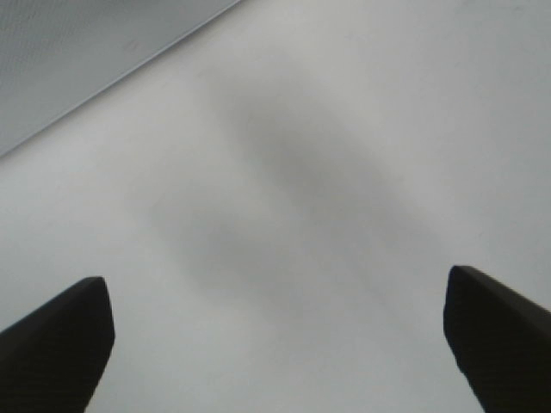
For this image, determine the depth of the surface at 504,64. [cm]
I'd say 31.7 centimetres.
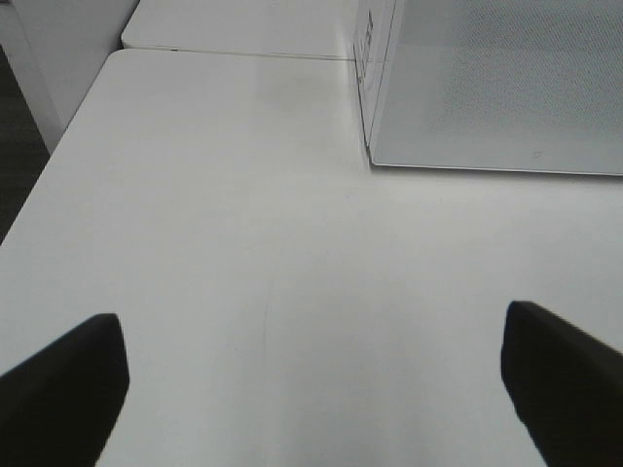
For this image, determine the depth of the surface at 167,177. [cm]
I'd say 49.8 centimetres.
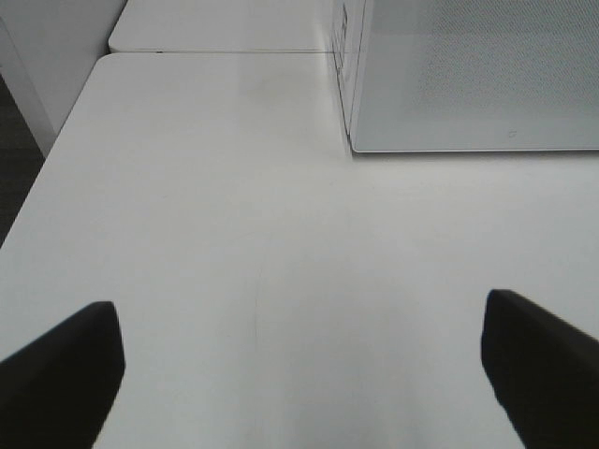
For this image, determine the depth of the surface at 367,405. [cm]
I'd say 33.8 centimetres.
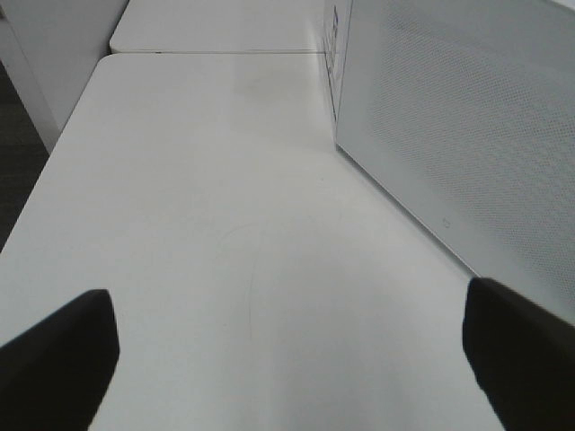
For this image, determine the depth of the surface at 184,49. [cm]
I'd say 72.6 centimetres.
